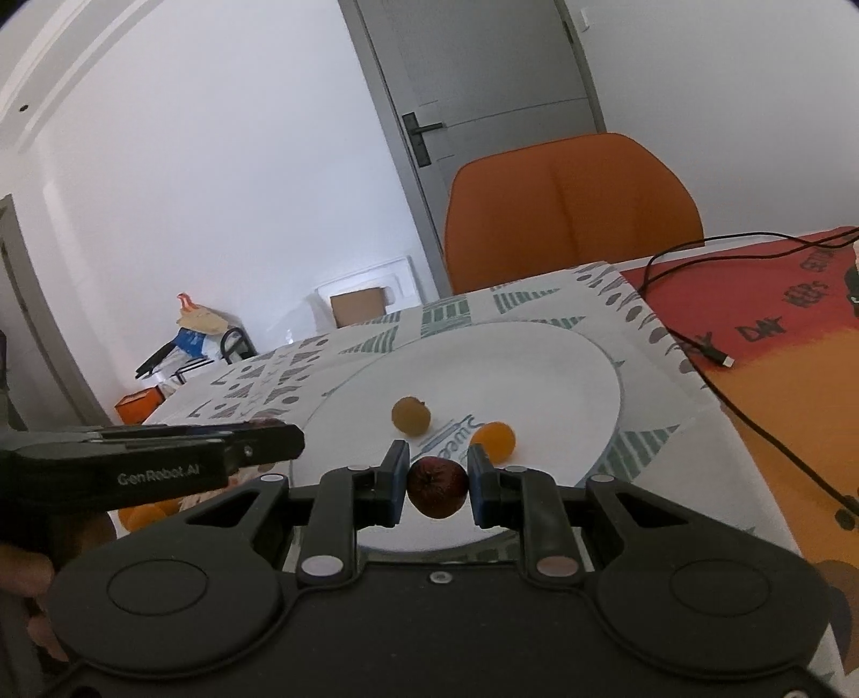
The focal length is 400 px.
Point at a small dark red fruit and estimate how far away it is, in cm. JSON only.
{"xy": [436, 483], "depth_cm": 11.5}
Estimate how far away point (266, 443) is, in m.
0.152
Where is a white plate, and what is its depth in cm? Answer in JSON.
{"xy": [541, 379], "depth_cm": 26.5}
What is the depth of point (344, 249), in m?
1.677
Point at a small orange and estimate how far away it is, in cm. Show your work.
Location: (496, 437)
Endpoints: (480, 427), (511, 454)
Apparent span = √((511 - 480)² + (454 - 427)²) = 41 px
Actual span ≈ 2.4 cm
Distance from the camera = focal length · actual span / apparent span = 400 · 2.4 / 41 = 23.4 cm
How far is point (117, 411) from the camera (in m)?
2.004
